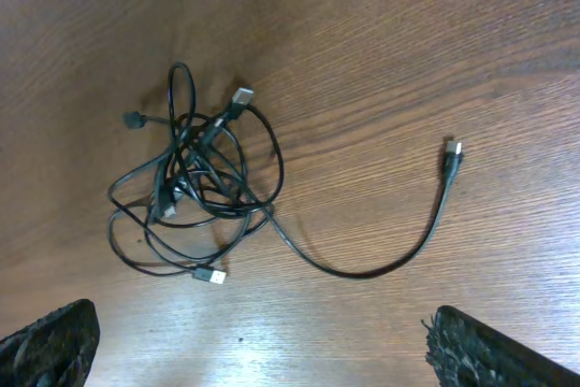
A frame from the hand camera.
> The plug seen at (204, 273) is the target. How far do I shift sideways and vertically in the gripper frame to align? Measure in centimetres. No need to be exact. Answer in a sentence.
In the gripper's own frame, pointing the fingers straight at the plug seen at (204, 273) calls for a shift of 6 centimeters to the left and 14 centimeters down.
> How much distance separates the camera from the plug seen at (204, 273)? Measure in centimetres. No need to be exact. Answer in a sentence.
The distance between the lens and the plug seen at (204, 273) is 34 centimeters.
